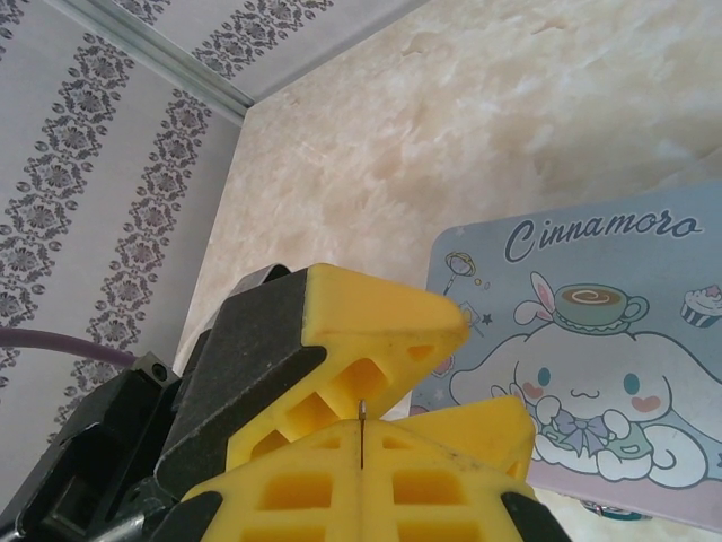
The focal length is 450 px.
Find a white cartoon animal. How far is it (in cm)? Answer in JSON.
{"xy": [590, 388], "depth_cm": 18.3}
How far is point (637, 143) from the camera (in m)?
0.277
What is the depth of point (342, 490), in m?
0.065
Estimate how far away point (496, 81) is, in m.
0.376
